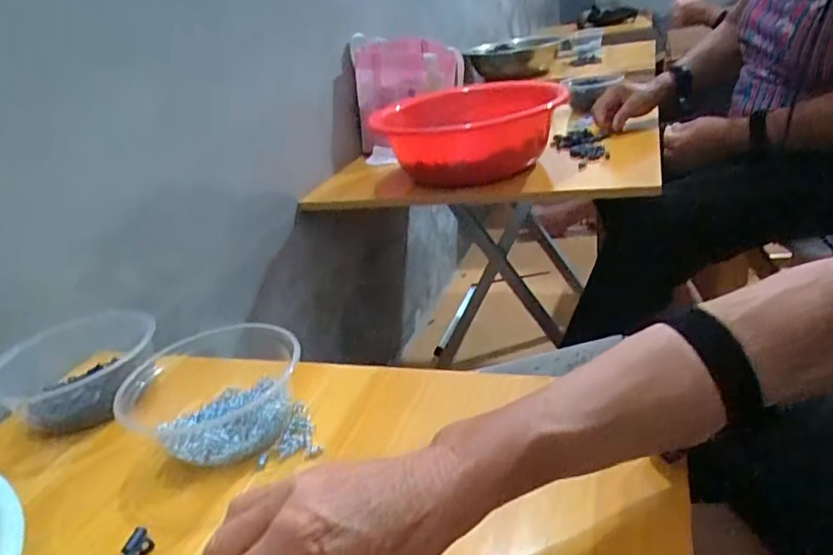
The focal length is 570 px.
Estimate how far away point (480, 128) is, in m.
0.878
